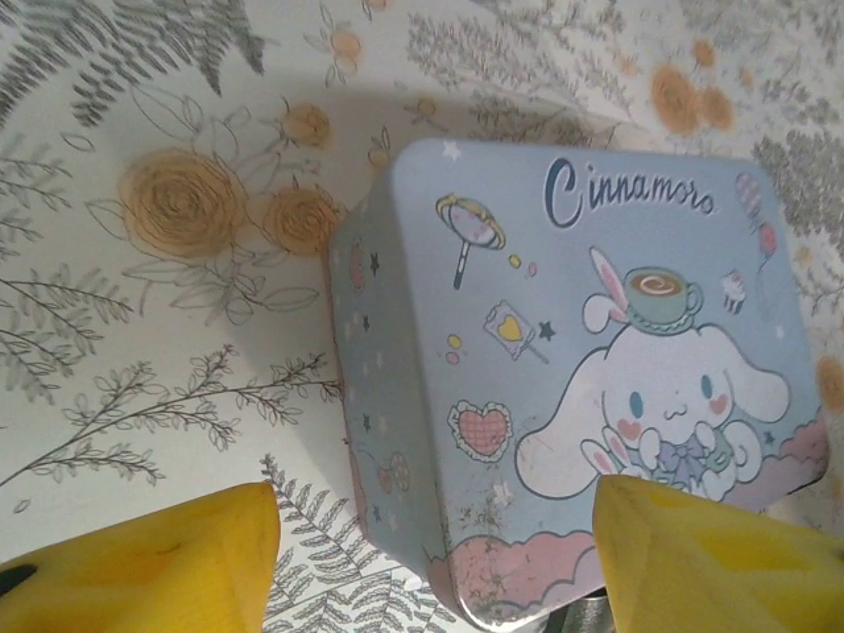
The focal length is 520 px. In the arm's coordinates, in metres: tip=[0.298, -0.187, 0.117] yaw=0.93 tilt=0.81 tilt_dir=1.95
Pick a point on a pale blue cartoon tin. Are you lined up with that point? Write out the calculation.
Pale blue cartoon tin: at (561, 317)
Spot straight below the gripper: (298, 470)
Gap right in the picture ~ 0.055 m
Gap up in the picture ~ 0.045 m
Picture right, in the arm's axes = (cos(yaw), sin(yaw)) = (cos(0.93), sin(0.93)) = (0.598, 0.802)
Picture up, in the arm's axes = (-sin(yaw), cos(yaw)) = (-0.802, 0.598)
Move = gap right * picture right + gap up * picture up = 0.055 * (0.598, 0.802) + 0.045 * (-0.802, 0.598) = (-0.003, 0.071) m
New position = tip + move = (0.298, -0.187) + (-0.003, 0.071) = (0.295, -0.116) m
Distance to move = sqrt((-0.003)**2 + 0.071**2) = 0.071 m
Lined up (within 0.02 m)? 0.071 >= 0.02, so no
